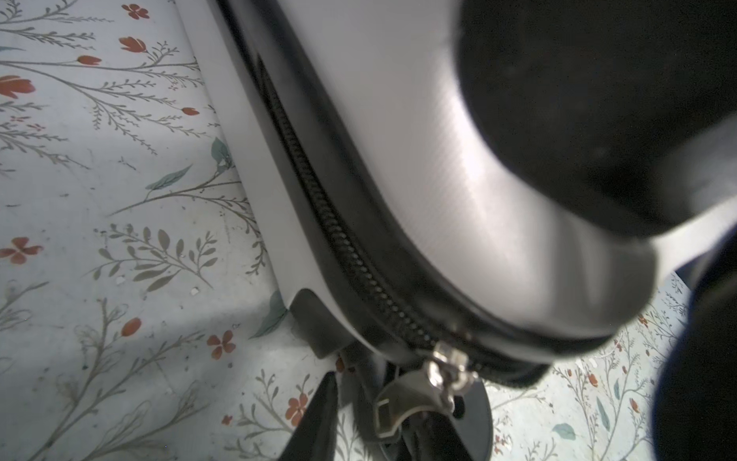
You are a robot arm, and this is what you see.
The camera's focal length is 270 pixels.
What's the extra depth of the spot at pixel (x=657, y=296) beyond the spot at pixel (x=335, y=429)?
Roughly 31 centimetres farther from the camera.
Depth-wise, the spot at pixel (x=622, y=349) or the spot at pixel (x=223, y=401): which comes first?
The spot at pixel (x=223, y=401), it seems.
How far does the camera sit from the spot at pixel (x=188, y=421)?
Close to 12 centimetres.
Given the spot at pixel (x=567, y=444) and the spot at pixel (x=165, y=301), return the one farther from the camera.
My answer is the spot at pixel (x=567, y=444).
